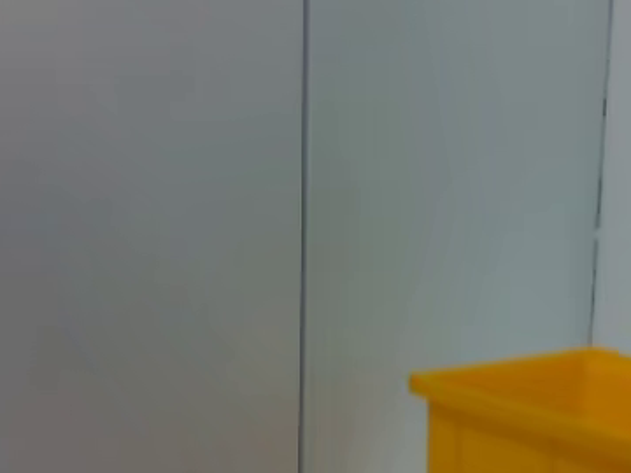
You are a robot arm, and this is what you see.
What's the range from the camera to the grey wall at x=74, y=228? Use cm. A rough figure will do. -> It's 49 centimeters away.
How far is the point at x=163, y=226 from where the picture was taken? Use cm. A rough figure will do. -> 53 centimeters, roughly.
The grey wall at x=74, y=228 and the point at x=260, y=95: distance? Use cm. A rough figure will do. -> Around 14 centimeters.
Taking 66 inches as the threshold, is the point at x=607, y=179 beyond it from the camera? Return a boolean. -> False
